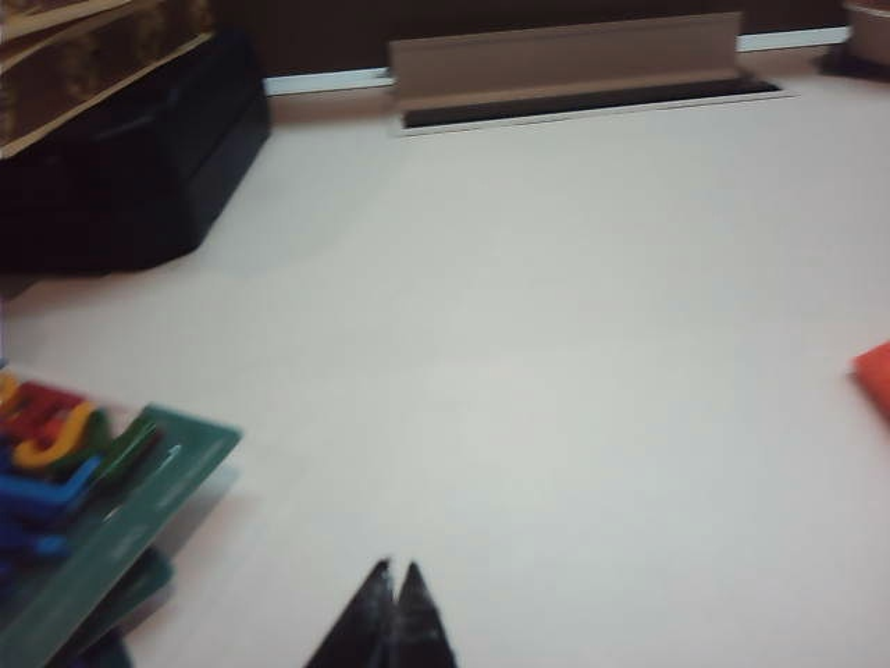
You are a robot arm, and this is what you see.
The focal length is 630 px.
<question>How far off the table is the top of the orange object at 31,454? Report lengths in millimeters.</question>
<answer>About 41 mm</answer>
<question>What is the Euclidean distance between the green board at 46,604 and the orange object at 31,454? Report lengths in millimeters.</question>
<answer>About 60 mm</answer>
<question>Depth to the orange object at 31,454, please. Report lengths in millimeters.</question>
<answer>About 227 mm</answer>
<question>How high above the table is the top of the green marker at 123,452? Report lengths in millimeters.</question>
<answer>About 38 mm</answer>
